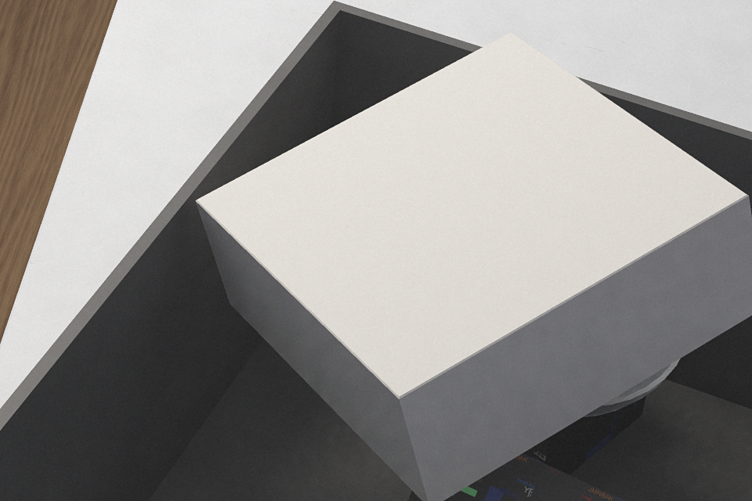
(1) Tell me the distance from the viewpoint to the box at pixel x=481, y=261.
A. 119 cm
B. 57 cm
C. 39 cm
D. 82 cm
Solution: A
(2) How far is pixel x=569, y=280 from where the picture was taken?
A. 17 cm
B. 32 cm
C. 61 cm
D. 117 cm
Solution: D
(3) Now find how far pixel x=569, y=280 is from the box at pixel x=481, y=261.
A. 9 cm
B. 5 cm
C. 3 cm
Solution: B
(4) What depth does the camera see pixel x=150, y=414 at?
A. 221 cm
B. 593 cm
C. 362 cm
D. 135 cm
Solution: D
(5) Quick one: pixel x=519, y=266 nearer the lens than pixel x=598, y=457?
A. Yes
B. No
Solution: A
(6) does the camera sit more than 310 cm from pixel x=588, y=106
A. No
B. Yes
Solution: A
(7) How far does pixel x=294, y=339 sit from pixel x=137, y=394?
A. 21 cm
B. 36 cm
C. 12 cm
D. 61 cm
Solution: C
